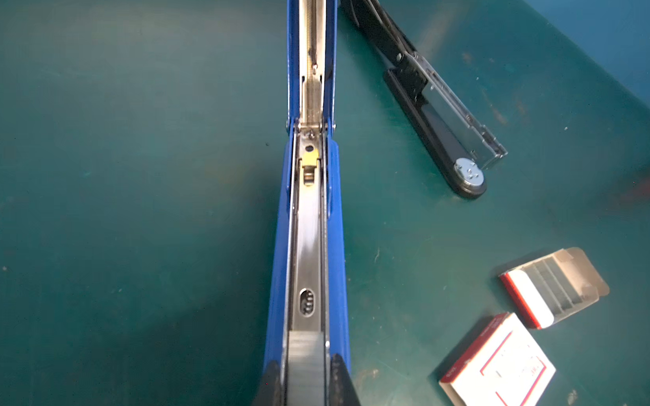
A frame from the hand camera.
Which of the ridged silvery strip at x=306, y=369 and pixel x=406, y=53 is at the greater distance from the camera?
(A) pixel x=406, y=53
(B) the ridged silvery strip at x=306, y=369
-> A
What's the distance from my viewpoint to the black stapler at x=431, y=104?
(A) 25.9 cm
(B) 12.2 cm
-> A
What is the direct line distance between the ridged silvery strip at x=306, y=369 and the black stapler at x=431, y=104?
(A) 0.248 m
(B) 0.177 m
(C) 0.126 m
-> A
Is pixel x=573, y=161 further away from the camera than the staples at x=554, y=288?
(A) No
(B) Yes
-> B
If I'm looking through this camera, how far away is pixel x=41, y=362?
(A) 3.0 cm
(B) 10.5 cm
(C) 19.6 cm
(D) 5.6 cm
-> B
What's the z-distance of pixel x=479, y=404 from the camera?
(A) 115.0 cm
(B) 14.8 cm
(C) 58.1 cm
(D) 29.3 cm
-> B
